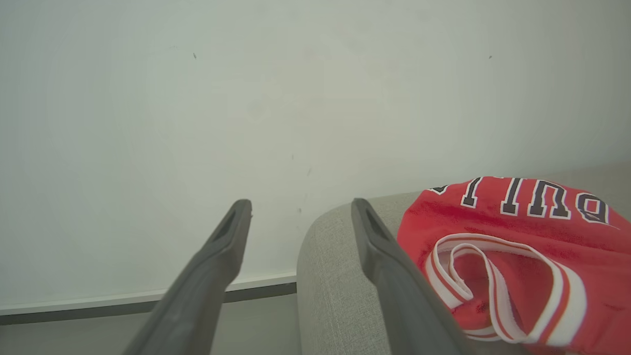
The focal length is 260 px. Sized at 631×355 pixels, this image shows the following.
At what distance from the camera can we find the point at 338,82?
18.42 inches

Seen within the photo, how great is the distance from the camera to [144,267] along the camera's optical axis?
577 millimetres

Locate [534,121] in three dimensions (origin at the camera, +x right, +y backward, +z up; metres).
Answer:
(0.466, -0.534, 0.120)

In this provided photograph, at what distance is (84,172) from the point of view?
480mm

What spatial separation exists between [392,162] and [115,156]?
1.833ft

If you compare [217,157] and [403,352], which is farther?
[217,157]

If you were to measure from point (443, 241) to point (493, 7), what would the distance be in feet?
1.572

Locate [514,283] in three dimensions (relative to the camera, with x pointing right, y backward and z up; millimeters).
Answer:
(142, -177, -75)

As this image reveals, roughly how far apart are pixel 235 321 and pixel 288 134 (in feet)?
1.514

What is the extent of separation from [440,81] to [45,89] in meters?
0.728

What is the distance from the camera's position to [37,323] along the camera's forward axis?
60.5cm

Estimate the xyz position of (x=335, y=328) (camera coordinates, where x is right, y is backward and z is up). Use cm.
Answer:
(1.9, -23.9, -14.6)

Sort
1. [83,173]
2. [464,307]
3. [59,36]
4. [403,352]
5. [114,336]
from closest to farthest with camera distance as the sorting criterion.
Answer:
[403,352]
[464,307]
[59,36]
[83,173]
[114,336]

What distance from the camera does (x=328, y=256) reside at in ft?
1.056

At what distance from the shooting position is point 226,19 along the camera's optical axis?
1.347 ft

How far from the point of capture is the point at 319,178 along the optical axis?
0.536 metres

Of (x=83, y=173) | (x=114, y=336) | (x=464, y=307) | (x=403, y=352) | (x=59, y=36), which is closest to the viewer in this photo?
(x=403, y=352)

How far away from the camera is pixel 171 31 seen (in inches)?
16.05

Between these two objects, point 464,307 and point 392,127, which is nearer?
point 464,307

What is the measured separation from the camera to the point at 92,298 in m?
0.597

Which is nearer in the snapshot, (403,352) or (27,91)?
(403,352)

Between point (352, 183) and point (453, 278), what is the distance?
369 mm

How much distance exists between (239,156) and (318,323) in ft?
1.131
